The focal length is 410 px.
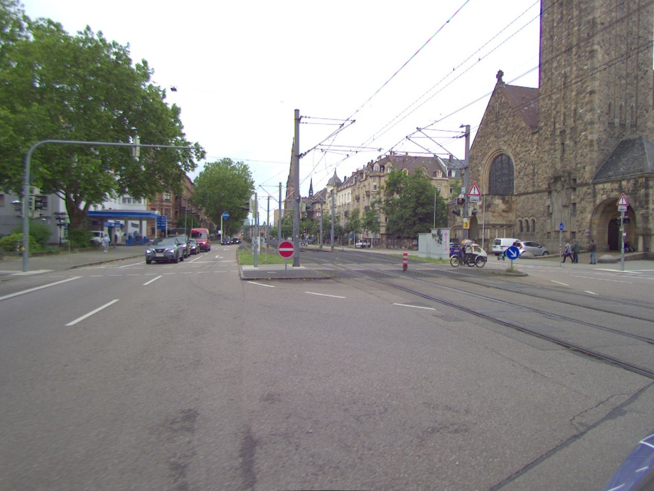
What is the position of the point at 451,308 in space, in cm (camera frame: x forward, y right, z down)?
(841, 258, 126)

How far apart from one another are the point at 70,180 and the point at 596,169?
167ft

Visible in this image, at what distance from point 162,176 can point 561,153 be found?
41414 millimetres

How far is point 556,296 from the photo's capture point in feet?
34.3

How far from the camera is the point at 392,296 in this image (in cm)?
1018

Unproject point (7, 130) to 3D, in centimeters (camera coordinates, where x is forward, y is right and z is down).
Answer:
(2991, -2366, -819)

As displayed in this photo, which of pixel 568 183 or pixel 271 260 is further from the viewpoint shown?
pixel 568 183

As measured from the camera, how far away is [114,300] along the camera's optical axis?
1007 centimetres

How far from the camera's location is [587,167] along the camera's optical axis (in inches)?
1499

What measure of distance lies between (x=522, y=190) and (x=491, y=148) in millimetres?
8362

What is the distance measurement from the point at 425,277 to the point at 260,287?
20.9ft

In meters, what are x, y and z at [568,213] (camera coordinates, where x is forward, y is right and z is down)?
(40.04, 23.88, -3.04)

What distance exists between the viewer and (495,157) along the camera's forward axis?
5253cm

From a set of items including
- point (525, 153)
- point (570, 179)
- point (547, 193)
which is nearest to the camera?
point (570, 179)

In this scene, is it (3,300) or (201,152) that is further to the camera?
(201,152)

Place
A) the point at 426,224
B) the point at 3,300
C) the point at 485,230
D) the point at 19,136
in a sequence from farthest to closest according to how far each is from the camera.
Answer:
1. the point at 426,224
2. the point at 485,230
3. the point at 19,136
4. the point at 3,300

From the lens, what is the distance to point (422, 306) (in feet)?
28.2

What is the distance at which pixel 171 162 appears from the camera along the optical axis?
141ft

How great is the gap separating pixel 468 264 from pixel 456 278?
7636mm

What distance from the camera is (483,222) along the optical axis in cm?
4794

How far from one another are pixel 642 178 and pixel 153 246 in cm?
3737

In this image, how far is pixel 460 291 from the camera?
11153 millimetres

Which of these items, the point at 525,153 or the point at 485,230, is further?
the point at 485,230
